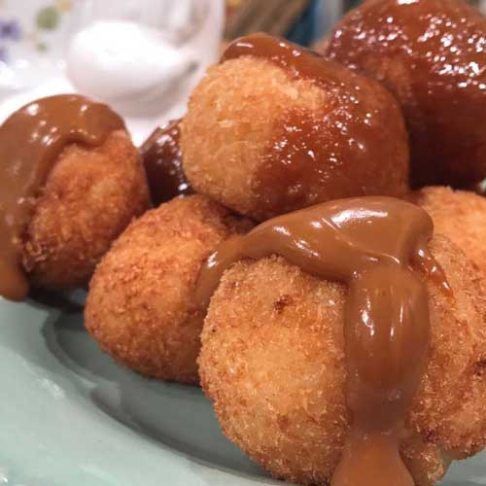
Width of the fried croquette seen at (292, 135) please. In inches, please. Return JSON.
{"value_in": 1.8}
